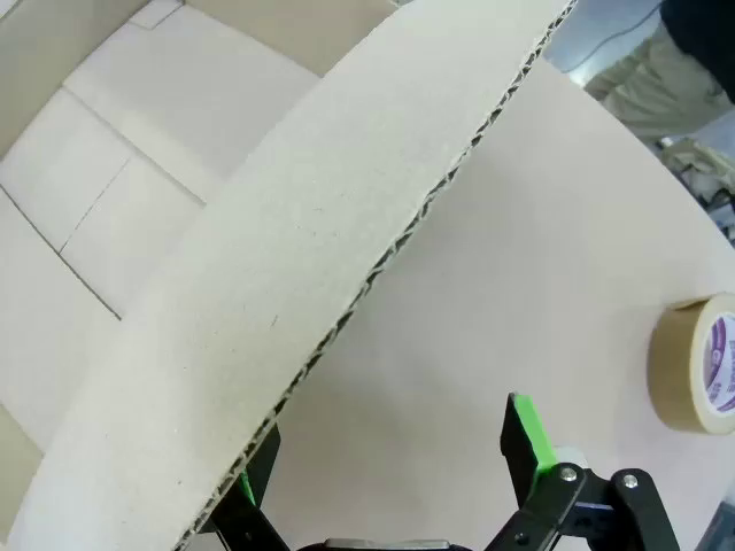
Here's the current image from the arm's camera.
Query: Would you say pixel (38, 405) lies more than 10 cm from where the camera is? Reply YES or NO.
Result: YES
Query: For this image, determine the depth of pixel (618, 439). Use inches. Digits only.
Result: 10.3
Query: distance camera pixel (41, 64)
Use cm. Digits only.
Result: 22.1
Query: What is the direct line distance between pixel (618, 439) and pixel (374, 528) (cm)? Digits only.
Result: 19.1
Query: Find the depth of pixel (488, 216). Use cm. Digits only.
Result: 27.5
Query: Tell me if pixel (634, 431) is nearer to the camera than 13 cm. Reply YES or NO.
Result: NO
